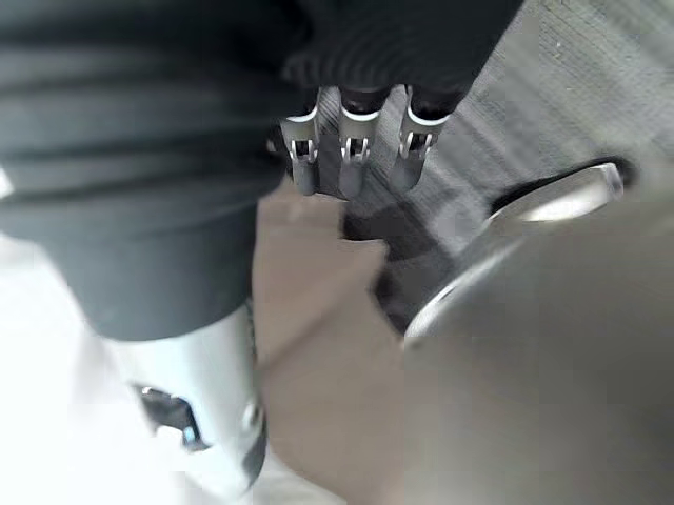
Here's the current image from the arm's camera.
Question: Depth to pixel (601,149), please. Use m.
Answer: 0.462 metres

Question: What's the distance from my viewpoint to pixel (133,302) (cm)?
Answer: 6.1 centimetres

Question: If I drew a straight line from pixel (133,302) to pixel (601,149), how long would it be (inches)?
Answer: 24.4 inches

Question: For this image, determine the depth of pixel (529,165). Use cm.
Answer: 51.1 centimetres

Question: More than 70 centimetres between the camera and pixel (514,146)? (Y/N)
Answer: N

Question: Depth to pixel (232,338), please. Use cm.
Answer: 7.3 centimetres

